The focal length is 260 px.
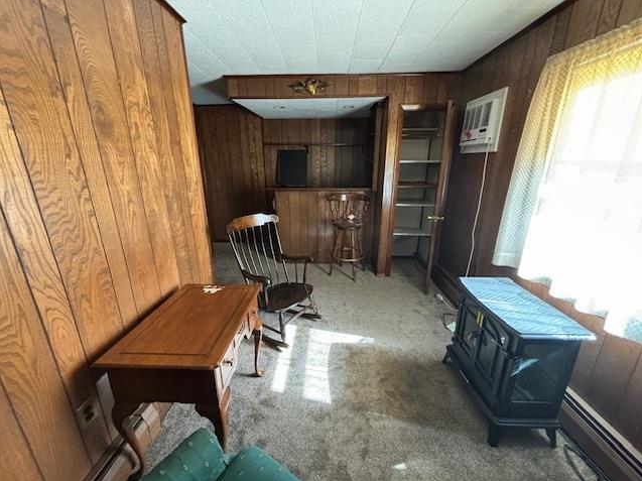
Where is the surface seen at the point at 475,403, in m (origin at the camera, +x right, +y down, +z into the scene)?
(0.93, 0.98, 1.54)

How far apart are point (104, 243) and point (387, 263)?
9.19ft

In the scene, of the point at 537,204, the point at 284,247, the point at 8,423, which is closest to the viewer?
the point at 8,423

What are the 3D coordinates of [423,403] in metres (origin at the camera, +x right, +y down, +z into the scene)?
(0.62, 0.99, 1.55)

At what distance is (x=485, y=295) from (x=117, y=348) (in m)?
1.82

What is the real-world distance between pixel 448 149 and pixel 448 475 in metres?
2.41

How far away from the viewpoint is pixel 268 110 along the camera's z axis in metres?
3.48

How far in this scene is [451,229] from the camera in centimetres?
283

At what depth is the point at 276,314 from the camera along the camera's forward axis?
8.25ft

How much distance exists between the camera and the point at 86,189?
1.00 metres

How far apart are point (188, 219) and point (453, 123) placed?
96.2 inches

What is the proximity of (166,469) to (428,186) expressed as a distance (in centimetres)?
300

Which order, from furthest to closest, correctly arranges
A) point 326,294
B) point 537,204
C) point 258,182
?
point 258,182 > point 326,294 > point 537,204

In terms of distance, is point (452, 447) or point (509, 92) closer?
point (452, 447)

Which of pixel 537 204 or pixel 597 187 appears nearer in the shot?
pixel 597 187

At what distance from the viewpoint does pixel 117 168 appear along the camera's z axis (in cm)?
115

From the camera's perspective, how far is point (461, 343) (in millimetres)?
1719

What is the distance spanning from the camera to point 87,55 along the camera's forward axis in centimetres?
101

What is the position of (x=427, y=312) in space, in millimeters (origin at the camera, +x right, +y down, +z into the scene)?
(1050, 705, 2518)

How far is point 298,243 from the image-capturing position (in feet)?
12.1

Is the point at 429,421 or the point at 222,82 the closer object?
the point at 429,421

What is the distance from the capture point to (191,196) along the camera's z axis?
5.79ft

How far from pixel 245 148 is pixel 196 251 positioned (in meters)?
3.09
